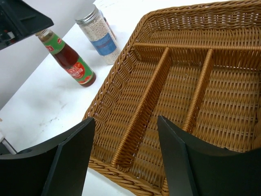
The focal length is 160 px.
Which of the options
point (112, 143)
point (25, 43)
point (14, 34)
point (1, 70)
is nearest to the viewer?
point (14, 34)

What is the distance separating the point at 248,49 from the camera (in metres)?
0.259

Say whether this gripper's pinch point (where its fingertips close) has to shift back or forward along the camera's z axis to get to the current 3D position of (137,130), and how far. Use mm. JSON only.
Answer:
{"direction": "forward", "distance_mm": 138}

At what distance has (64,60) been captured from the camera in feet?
1.233

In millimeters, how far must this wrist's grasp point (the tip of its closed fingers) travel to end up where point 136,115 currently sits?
128

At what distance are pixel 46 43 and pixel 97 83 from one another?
0.517ft

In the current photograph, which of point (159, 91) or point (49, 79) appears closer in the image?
point (159, 91)

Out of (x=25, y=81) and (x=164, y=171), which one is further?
(x=25, y=81)

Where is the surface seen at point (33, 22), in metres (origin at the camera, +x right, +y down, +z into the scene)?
(-0.168, -0.132, 0.273)

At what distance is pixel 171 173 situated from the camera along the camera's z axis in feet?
0.335

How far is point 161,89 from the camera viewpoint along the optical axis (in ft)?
1.119

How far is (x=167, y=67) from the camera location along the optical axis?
13.72 inches

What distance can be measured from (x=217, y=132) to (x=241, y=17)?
9.83 inches

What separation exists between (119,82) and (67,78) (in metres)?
0.231

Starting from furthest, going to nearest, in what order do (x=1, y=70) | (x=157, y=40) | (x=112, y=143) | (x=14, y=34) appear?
(x=1, y=70) > (x=157, y=40) > (x=112, y=143) > (x=14, y=34)

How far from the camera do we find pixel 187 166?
0.235 ft

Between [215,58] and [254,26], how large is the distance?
0.122m

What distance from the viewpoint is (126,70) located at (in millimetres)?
384

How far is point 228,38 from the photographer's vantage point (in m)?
0.346

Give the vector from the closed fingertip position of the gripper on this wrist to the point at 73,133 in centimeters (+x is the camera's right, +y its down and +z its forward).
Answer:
(-3.1, 0.2, -4.7)

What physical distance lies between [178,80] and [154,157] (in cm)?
16.5

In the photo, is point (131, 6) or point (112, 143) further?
point (131, 6)

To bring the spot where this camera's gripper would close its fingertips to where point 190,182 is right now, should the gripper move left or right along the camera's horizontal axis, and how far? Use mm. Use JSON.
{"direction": "right", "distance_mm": 30}

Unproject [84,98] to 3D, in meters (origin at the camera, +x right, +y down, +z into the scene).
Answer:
(-0.127, -0.001, 0.436)

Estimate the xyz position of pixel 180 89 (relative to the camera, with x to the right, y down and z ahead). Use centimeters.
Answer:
(10.1, -2.1, 33.0)

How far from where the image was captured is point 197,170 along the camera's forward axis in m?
0.060
